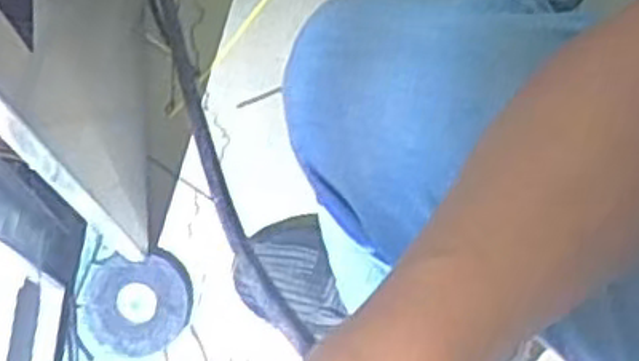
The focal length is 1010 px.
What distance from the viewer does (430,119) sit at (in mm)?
460

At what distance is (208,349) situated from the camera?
0.988m

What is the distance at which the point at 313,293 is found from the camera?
93.5 cm

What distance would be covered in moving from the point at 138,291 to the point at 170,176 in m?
0.129

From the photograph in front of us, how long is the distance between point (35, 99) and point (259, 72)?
23.2cm

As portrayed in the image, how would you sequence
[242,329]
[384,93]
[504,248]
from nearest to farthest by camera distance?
[504,248] → [384,93] → [242,329]

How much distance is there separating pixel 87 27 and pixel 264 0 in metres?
0.188

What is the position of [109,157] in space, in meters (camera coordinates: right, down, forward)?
(-0.208, -0.023, 0.993)

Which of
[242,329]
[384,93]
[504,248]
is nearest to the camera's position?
[504,248]

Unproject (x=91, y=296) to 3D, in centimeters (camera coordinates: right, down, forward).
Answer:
(-21.8, 11.1, 95.9)

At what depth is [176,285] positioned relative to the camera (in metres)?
0.968

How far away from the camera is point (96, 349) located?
0.954 m

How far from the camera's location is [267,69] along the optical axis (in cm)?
105.9

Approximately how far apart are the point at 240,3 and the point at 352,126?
24.68 inches

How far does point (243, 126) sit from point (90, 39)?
18.1 centimetres

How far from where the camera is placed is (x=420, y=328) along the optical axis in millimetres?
329

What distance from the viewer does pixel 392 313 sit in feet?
1.087

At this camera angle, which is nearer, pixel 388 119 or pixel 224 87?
pixel 388 119

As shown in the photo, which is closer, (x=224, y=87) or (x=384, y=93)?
(x=384, y=93)

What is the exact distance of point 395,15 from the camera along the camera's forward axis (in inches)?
18.63

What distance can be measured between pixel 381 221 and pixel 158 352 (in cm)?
51.3

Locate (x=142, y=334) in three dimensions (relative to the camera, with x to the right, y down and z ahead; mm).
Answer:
(-168, 147, 957)

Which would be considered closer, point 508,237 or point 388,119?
point 508,237
